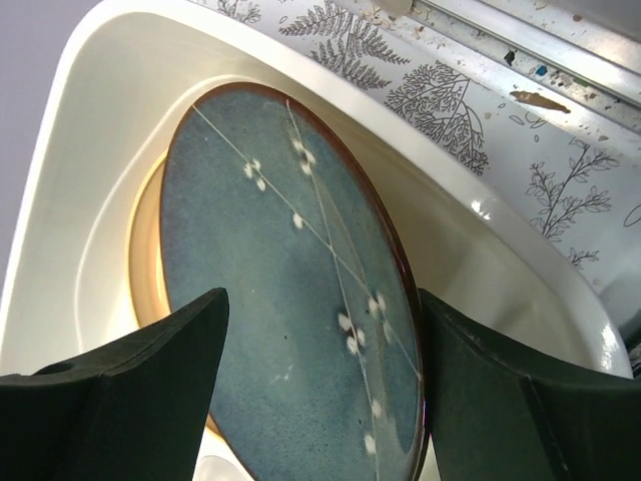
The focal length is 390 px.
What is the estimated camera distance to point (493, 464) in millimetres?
77

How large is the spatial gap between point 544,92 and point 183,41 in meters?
0.168

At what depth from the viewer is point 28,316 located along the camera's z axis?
261 mm

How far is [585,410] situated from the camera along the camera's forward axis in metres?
0.049

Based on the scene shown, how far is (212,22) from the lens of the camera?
142mm

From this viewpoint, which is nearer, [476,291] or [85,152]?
[476,291]

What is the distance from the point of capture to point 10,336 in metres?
0.260

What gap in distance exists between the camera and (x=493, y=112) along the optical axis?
0.178m

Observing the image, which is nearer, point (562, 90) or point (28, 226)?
point (562, 90)

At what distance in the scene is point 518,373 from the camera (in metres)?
0.069

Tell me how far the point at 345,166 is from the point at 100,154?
0.556ft

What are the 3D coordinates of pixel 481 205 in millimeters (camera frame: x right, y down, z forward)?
(46, -11, 113)

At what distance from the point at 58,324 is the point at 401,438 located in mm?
268

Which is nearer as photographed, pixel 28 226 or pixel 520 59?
pixel 520 59

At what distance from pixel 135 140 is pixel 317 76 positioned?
0.152m

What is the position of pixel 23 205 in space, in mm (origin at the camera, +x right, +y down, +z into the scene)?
(-167, -22, 219)

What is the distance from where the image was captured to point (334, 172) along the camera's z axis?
129 mm

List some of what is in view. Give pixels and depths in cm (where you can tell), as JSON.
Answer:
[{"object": "tan plate", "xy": [145, 251], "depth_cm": 25.5}, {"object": "blue speckled plate", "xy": [300, 301]}]
